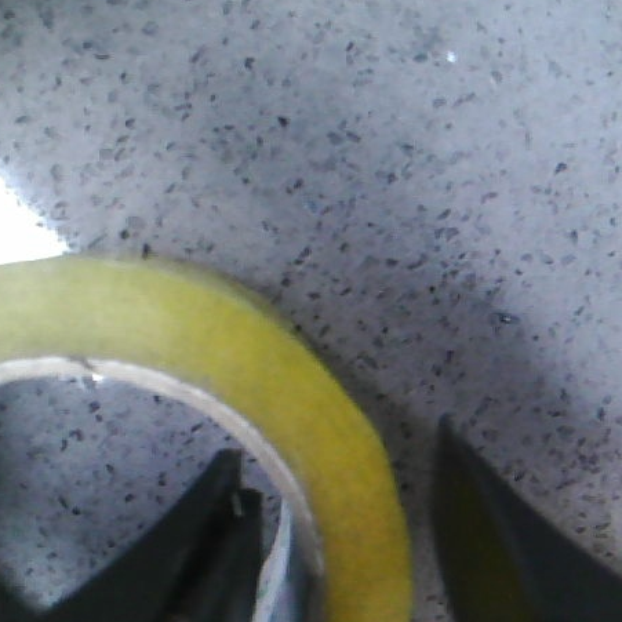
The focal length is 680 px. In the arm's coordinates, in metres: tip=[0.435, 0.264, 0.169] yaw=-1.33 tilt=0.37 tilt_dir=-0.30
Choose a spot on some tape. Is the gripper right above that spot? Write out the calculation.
Tape: at (174, 330)
Spot straight below the gripper: (348, 497)
Error right in the image ≈ -0.028 m
Error up in the image ≈ 0.030 m
Image right, in the arm's axes = (cos(yaw), sin(yaw)) = (cos(-1.33), sin(-1.33)) = (0.238, -0.971)
Image up, in the arm's axes = (-sin(yaw), cos(yaw)) = (0.971, 0.238)
Move = error right × image right + error up × image up = -0.028 × (0.238, -0.971) + 0.030 × (0.971, 0.238) = (0.022, 0.034) m
New position = tip + move = (0.435, 0.264) + (0.022, 0.034) = (0.457, 0.298) m
Length of the move = √(0.022² + 0.034²) = 0.040 m
Lined up (within 0.02 m)? 0.040 ≥ 0.02, so no
